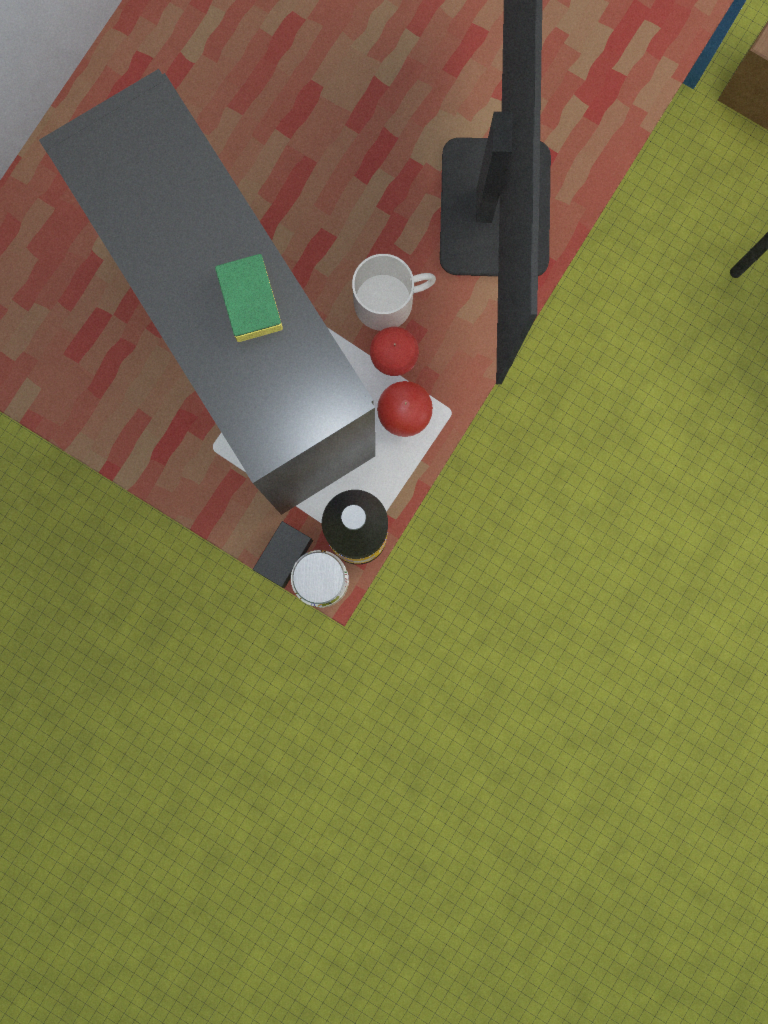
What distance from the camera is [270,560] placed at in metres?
1.684

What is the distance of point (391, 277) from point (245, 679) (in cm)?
118.0

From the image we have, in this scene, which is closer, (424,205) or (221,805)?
(424,205)

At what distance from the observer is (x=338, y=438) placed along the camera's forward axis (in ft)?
4.625

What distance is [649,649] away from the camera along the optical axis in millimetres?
2638

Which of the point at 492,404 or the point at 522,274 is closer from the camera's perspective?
the point at 522,274

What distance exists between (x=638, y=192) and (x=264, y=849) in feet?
5.810

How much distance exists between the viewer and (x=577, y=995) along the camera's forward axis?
2.563 m

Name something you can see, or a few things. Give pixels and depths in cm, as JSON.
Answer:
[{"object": "mug", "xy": [385, 291], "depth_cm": 177.5}, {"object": "bottle", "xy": [355, 526], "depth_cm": 143.1}]

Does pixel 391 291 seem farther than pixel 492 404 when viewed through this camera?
No

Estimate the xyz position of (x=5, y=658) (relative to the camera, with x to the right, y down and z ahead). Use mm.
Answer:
(-869, 337, 2630)

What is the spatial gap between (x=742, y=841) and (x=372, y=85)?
5.988 feet

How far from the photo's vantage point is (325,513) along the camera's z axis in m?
1.504

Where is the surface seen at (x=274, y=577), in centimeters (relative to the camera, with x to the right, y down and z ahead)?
(-16.1, 9.6, 168.1)

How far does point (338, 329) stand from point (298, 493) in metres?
0.293

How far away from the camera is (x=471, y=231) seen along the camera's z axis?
177.9 cm

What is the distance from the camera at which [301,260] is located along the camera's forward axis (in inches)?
70.21

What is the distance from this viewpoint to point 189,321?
1367 millimetres
